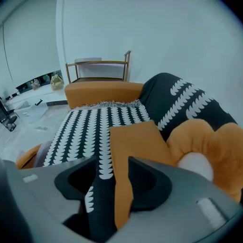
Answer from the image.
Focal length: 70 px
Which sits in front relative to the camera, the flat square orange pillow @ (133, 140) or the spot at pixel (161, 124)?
the flat square orange pillow @ (133, 140)

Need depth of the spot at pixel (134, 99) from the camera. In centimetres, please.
47.4 centimetres

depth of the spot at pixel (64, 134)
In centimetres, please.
28.4 centimetres

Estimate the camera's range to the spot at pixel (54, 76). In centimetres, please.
68.9 centimetres

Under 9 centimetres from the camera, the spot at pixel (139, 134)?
no

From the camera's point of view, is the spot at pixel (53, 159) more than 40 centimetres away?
no

